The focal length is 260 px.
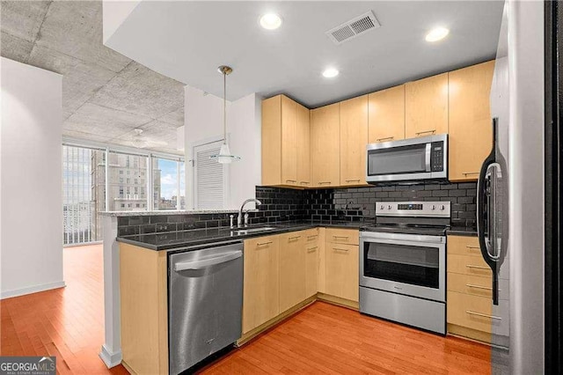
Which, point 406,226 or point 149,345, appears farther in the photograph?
point 406,226

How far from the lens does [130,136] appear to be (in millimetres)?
6691

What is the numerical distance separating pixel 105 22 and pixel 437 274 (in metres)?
3.44

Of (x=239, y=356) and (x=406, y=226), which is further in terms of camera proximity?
(x=406, y=226)

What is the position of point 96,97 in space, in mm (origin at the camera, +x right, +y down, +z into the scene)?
(-3049, -1485, 4305)

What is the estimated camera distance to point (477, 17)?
1836 millimetres

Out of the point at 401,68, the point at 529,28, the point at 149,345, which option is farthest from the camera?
the point at 401,68

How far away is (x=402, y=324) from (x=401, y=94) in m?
2.33

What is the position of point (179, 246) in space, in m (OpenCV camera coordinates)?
(-0.66, 0.38, 1.69)

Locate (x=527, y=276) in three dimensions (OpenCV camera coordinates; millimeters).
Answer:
(513, 186, 546)

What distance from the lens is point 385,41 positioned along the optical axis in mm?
2121

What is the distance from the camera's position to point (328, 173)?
3.37m

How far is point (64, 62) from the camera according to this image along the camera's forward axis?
10.7 feet

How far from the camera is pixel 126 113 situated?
16.6 ft

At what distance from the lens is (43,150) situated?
3514 mm

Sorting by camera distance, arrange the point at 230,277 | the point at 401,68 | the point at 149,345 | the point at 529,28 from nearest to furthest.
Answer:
the point at 529,28, the point at 149,345, the point at 230,277, the point at 401,68

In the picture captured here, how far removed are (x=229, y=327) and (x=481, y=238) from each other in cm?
176

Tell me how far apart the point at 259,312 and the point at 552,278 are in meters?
2.10

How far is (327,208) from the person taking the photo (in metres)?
3.73

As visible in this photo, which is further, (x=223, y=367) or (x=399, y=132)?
(x=399, y=132)

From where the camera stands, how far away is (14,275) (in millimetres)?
3219

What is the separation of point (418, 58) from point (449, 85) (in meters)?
0.47

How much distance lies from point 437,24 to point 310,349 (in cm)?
265
